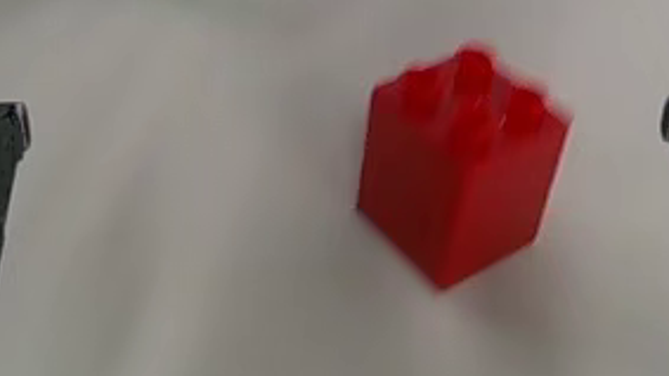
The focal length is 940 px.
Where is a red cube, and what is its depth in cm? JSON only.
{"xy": [466, 140], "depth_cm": 18.8}
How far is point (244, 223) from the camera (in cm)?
21.6
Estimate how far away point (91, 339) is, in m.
0.19
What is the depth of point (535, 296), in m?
0.20
